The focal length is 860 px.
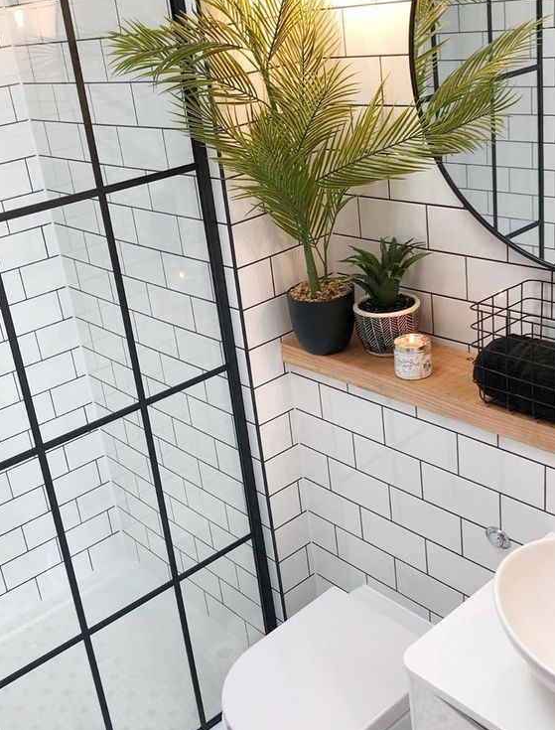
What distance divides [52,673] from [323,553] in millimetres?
817

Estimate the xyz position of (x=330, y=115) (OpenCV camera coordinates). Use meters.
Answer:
(0.11, -0.51, 1.77)

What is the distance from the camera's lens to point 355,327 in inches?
82.0

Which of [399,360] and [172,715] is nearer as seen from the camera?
[399,360]

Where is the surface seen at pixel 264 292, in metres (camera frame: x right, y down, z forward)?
(-0.03, -0.18, 2.09)

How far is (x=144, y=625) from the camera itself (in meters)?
2.16

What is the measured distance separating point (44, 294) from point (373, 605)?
46.3 inches

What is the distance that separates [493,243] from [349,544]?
932 millimetres

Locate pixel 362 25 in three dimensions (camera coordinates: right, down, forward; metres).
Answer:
(0.19, -0.74, 1.88)

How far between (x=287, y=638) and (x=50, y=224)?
3.59 ft

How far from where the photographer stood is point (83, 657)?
80.5 inches

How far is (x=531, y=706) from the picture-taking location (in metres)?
1.36

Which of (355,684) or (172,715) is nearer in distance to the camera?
(355,684)

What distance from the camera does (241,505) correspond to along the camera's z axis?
7.58 ft

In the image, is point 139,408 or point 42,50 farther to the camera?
point 139,408

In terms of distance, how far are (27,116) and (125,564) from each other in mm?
1064

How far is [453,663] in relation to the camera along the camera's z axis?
4.77 ft

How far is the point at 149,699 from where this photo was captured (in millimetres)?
2238

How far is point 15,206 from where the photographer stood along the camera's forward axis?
5.52 feet

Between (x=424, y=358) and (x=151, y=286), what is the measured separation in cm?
63

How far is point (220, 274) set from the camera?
80.5 inches
